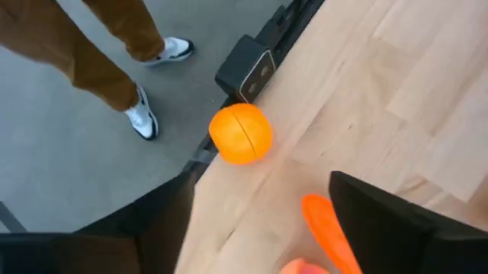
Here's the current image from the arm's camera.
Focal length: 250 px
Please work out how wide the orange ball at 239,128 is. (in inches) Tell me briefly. The width across the orange ball at 239,128 works out to 1.9 inches.
